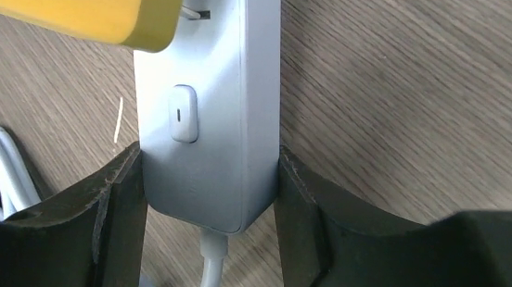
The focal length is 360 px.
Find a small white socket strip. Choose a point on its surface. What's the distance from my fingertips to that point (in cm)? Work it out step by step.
Where the fingertips would meet: pixel (213, 155), depth ≈ 14.9 cm
Small white socket strip: pixel (219, 28), depth ≈ 10.6 cm
Ahead = object depth - fingertip depth = 10.6 - 14.9 = -4.3 cm
Right of the fingertips ≈ 0.3 cm
Down from the fingertips ≈ -4.2 cm
Distance = sqrt(ahead^2 + right^2 + down^2) = sqrt((-4.3)^2 + 0.3^2 + (-4.2)^2) = 6.0 cm
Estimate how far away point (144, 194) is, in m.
0.130
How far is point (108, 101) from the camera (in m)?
0.196
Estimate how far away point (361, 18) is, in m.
0.142
